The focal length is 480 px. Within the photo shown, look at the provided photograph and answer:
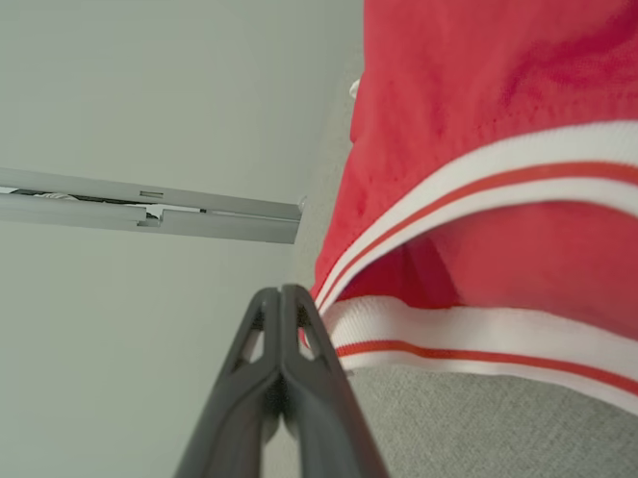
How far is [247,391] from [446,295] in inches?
4.24

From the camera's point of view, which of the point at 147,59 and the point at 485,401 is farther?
the point at 147,59

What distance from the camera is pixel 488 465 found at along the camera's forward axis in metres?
0.205

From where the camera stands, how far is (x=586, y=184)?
0.324ft

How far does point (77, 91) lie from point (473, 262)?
0.626 m

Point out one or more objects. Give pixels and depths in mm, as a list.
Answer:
- red garment (611, 34): 108 mm

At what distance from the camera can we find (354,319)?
0.156 m

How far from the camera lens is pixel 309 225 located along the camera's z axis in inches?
17.26

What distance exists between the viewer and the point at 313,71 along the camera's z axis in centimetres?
69.1

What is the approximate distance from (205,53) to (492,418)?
1.907 ft

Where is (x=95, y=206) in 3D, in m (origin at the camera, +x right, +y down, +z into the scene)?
(-0.334, -0.050, 0.681)

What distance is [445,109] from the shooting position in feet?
0.445

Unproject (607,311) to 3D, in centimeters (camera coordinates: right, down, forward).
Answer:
(6.0, 1.5, 10.6)

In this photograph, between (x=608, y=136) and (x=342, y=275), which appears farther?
(x=342, y=275)

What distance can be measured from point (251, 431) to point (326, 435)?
0.038 feet

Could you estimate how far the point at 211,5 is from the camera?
0.607 m

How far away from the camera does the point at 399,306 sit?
162 millimetres

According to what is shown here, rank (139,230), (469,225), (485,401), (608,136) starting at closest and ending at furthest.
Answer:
(608,136)
(469,225)
(485,401)
(139,230)
